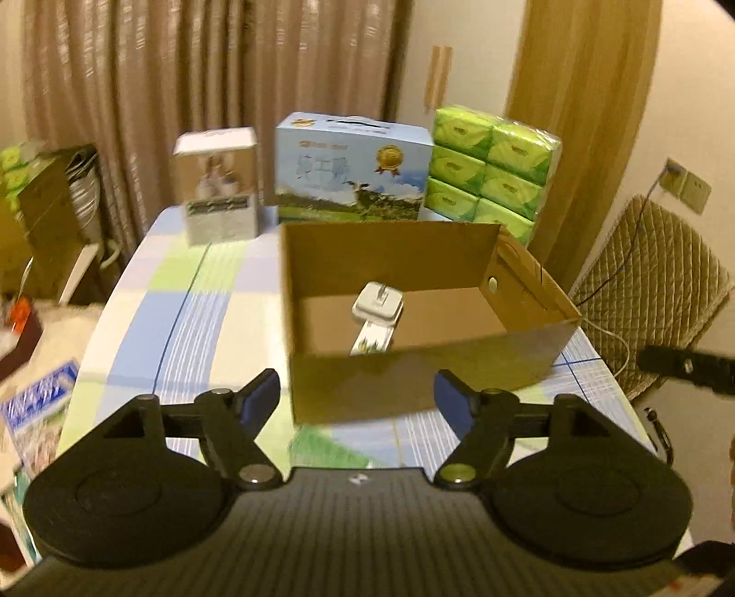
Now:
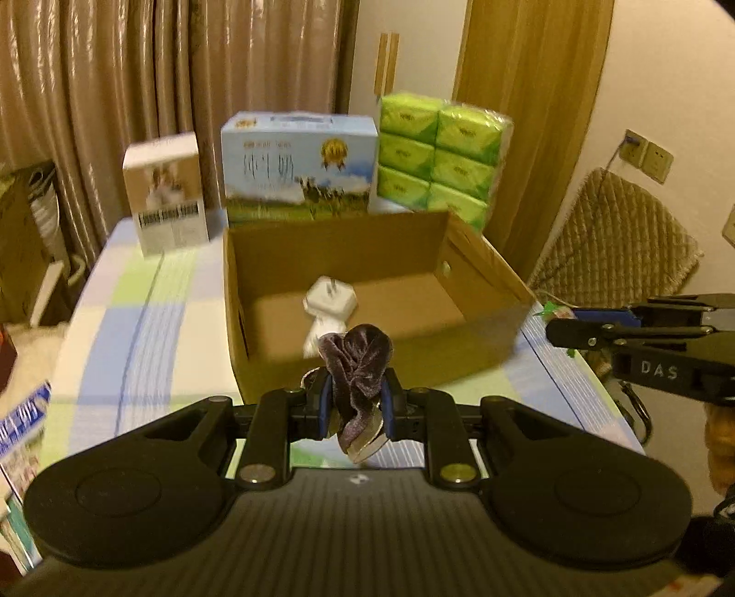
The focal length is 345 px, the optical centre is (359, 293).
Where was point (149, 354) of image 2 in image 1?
[189, 342]
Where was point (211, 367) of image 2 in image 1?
[252, 360]
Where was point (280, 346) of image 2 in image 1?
[328, 345]
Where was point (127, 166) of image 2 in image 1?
[181, 152]
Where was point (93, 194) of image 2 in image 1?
[133, 181]
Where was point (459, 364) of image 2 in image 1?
[503, 376]
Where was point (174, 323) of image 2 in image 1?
[217, 313]
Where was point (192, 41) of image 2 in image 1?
[244, 39]
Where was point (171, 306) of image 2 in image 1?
[215, 297]
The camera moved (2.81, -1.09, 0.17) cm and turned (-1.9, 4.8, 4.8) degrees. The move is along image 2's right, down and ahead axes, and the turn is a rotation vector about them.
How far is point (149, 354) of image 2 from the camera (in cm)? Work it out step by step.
In image 1: (189, 342)
Lens distortion: too large to triangulate
Depth by eye ≈ 39.8 cm
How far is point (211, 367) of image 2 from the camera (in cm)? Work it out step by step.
In image 1: (252, 360)
Lens distortion: too large to triangulate
Depth by eye ≈ 40.3 cm
